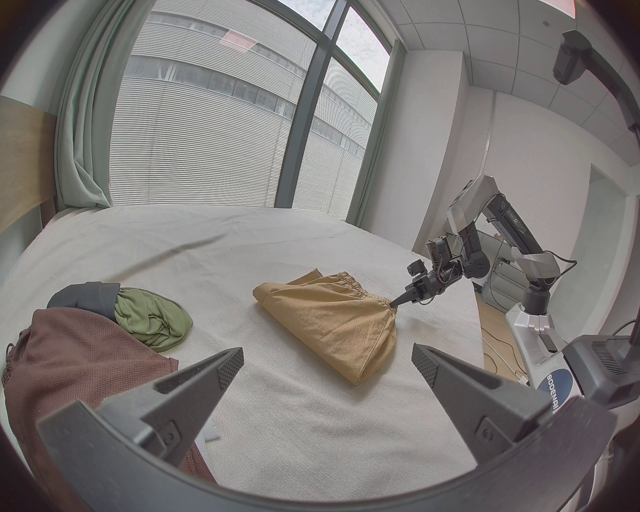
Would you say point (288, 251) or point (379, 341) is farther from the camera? Point (288, 251).
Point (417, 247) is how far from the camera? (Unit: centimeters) ~213.5 cm.
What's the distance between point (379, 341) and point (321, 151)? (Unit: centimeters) ~174.6 cm.
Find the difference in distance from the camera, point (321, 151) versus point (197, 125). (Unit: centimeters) ~76.7 cm.
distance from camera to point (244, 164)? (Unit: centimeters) ~119.3 cm.
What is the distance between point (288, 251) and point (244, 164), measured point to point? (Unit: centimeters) ~97.0 cm.
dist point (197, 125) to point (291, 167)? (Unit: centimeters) ~79.5 cm.
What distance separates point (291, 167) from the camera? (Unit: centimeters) ~143.8 cm.
